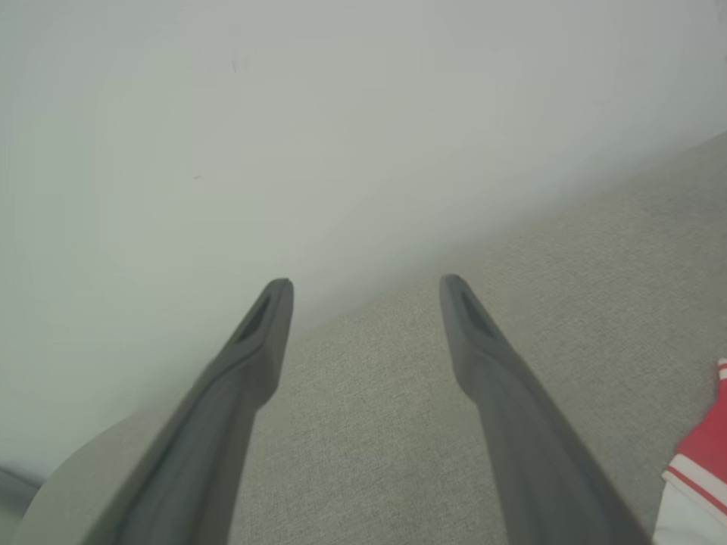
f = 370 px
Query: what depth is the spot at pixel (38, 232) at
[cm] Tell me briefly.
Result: That's 44.2 centimetres.
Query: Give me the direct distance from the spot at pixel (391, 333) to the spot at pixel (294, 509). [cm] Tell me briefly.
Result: It's about 16.8 centimetres.
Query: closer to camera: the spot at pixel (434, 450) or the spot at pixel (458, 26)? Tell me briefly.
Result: The closer one is the spot at pixel (434, 450).
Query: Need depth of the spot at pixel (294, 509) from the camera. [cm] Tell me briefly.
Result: I'd estimate 26.6 centimetres.
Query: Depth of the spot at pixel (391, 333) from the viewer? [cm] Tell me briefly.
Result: Maybe 36.9 centimetres.
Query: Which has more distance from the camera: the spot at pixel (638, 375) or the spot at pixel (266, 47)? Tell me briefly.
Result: The spot at pixel (266, 47) is further.
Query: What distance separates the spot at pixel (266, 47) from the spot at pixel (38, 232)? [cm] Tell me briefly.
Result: 34.3 centimetres or so.
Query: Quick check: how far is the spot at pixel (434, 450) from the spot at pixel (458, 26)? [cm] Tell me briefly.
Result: They're about 46.6 centimetres apart.
